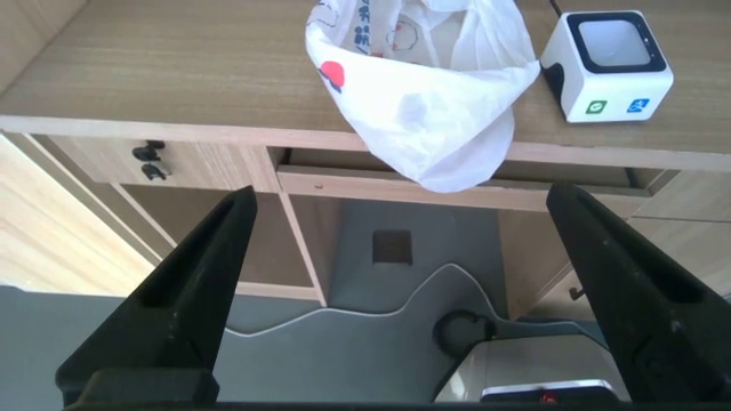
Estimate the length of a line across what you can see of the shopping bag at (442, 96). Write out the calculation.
Real size ≈ 18.7 cm
Edges: (332, 96), (517, 96)
Size in pixels = 517 − 332 = 185 px
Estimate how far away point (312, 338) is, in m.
0.995
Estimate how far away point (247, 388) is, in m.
0.937
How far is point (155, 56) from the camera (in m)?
0.499
